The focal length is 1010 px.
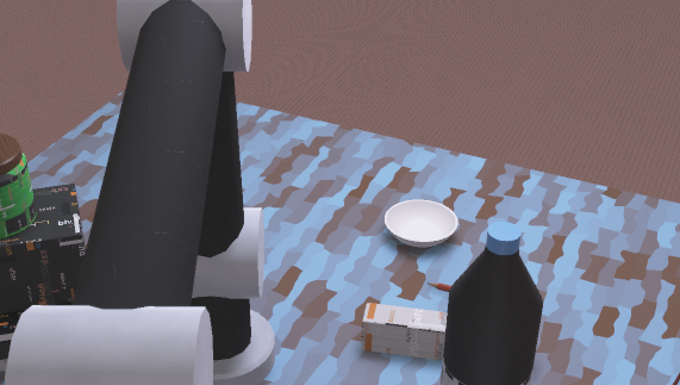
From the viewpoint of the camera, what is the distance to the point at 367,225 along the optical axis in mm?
1459

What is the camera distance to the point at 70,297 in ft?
3.920

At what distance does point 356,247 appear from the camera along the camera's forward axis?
55.73 inches

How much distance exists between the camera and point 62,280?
1.179m

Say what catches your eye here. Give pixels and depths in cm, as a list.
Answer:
- box (1, 265): 114.4 cm
- bowl (420, 222): 146.0 cm
- bottle (488, 355): 94.4 cm

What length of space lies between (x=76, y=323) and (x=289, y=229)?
85.0 cm

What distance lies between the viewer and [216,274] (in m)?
1.088

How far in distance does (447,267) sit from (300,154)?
0.358 meters

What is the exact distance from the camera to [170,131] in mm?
754

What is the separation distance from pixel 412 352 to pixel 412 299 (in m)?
0.110

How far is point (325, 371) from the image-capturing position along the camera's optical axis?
47.56 inches

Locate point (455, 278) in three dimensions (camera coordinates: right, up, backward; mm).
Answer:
(154, -115, -1360)

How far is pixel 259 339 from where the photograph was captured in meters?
1.202

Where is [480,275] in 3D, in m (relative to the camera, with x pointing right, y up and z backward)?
(0.128, -0.076, -0.929)
